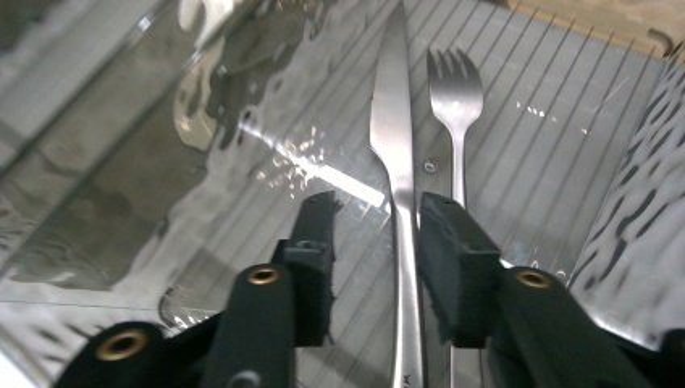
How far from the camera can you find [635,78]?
18.0 cm

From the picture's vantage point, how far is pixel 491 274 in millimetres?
73

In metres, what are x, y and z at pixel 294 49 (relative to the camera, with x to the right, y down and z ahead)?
(-0.026, -0.081, 0.196)

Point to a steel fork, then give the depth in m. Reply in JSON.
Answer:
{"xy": [456, 89], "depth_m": 0.165}

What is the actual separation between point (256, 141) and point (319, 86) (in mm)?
45

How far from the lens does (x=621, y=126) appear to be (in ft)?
0.564

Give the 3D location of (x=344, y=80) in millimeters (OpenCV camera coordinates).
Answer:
(2, -63, 194)

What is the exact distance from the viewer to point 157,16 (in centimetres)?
22.4

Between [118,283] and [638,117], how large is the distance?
0.267 meters

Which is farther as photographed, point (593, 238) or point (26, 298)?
point (26, 298)

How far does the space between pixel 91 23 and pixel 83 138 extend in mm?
90

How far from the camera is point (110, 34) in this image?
224mm

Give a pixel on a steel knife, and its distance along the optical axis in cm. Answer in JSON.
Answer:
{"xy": [395, 122], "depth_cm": 17.7}

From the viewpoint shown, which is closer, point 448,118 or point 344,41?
point 448,118

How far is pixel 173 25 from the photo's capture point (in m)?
0.218

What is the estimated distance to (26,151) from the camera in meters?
0.201

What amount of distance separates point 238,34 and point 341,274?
150 mm

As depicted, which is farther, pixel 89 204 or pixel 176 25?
pixel 176 25

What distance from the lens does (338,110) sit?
0.615 ft
